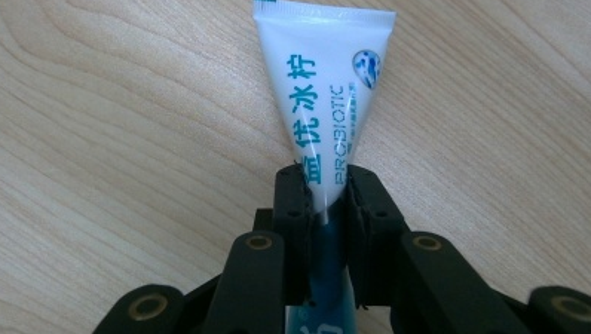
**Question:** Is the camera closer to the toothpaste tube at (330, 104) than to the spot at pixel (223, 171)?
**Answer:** Yes.

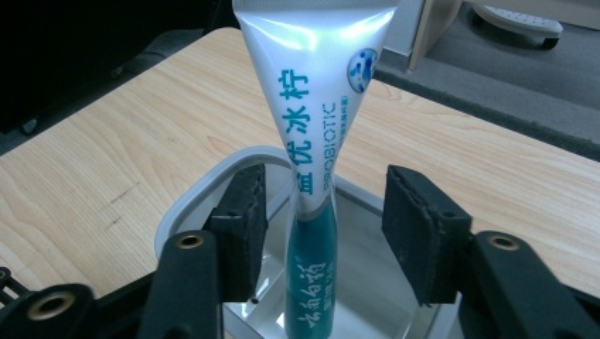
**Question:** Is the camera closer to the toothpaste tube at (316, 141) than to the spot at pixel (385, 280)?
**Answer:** Yes.

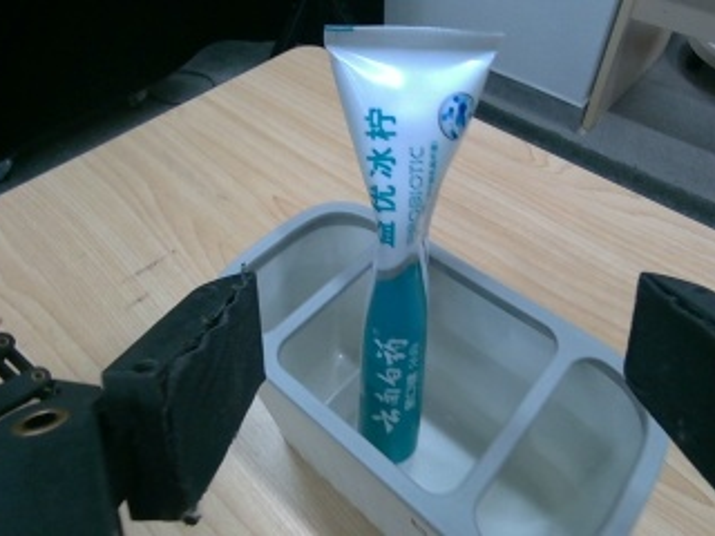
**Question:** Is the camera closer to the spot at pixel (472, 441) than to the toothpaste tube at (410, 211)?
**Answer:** No.

